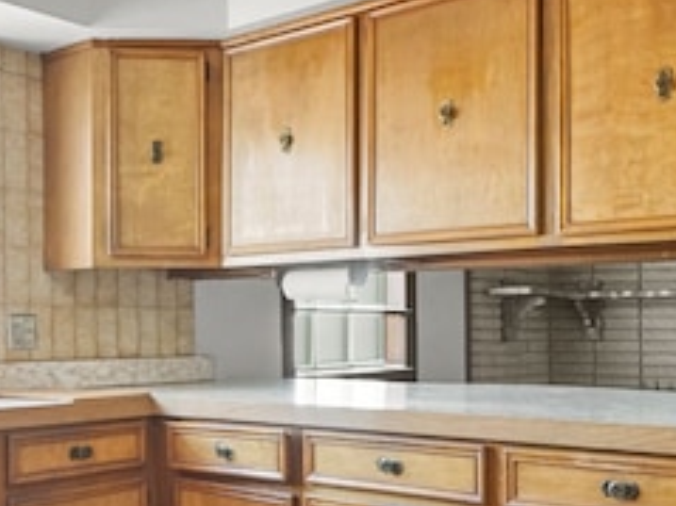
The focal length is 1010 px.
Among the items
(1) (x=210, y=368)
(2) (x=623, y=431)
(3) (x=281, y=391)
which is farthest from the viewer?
(1) (x=210, y=368)

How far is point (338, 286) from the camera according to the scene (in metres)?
3.58

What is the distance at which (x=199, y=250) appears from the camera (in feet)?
11.4

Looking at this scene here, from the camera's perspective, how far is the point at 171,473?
307 centimetres

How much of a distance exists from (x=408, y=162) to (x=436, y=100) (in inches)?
7.8

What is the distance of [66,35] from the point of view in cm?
340

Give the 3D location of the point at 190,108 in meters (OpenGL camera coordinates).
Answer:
(-0.50, 0.49, -3.49)

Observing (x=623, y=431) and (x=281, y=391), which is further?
(x=281, y=391)

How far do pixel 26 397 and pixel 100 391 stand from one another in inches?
11.7

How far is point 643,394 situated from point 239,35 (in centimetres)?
176

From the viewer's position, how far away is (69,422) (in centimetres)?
285

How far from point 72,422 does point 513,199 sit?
140 centimetres

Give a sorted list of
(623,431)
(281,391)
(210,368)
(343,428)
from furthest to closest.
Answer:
(210,368) → (281,391) → (343,428) → (623,431)

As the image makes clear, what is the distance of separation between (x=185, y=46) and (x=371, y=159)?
830 mm

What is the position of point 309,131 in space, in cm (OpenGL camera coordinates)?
(-9, 38, -327)

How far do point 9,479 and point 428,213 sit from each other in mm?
1405

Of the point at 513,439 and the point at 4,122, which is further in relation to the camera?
the point at 4,122

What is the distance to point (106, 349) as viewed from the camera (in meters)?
3.64

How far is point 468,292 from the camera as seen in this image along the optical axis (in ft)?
19.0

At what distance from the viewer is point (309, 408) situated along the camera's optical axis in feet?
8.85

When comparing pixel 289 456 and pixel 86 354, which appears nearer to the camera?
pixel 289 456

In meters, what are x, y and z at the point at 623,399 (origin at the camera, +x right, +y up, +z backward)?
(0.79, -0.41, -2.78)

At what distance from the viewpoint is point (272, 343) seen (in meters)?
4.14
